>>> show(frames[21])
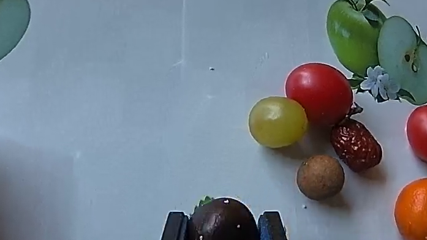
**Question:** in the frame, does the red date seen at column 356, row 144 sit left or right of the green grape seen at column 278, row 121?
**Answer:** Right

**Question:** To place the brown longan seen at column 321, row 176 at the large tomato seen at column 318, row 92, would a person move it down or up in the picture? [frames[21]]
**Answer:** Up

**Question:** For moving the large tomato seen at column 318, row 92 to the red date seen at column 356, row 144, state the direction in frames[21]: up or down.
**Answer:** Down

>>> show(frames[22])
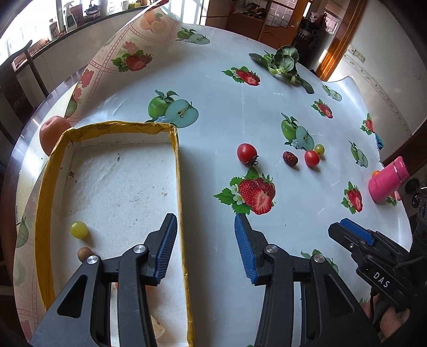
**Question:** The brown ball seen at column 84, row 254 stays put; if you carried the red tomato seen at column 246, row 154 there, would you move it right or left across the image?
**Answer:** Left

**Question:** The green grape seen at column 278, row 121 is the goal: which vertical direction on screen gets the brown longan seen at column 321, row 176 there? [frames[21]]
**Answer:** Up

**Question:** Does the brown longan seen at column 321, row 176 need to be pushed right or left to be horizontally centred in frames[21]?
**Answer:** Left

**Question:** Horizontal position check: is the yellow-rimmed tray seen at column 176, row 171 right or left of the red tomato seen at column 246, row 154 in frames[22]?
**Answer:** Left

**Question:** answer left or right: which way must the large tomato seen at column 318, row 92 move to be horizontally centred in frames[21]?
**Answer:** Left

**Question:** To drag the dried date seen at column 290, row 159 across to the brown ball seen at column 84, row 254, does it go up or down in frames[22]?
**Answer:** Down

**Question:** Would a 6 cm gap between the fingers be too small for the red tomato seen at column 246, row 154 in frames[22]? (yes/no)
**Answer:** No

